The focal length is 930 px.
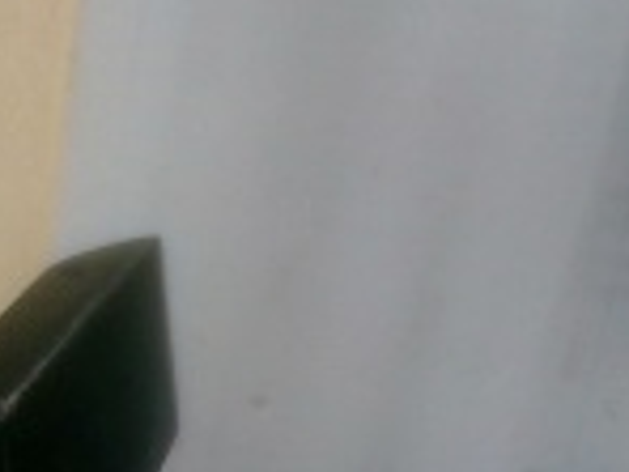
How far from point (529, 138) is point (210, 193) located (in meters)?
0.115

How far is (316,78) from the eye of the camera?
0.320 meters

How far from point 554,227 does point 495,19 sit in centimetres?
7.1

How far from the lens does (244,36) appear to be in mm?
326

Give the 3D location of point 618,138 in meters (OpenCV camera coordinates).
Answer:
(0.098, -0.031, 0.291)

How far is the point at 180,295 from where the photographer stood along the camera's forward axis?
34.5cm

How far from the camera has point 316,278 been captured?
328 mm

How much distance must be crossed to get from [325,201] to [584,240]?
3.53 inches

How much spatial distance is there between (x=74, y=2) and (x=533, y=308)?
0.198 metres

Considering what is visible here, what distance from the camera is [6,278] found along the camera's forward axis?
0.388m

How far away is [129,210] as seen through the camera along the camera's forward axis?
1.137 feet

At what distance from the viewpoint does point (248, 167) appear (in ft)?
1.086

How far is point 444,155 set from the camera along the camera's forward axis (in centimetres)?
30.9

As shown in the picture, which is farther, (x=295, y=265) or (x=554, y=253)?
(x=295, y=265)

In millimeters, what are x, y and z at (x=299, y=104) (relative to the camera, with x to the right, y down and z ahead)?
(-4, -45, 323)

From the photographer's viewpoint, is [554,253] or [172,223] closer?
[554,253]

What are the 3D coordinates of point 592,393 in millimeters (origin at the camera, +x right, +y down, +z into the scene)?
(94, 53, 303)

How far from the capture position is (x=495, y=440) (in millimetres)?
315

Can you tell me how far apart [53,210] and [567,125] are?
19.2 centimetres
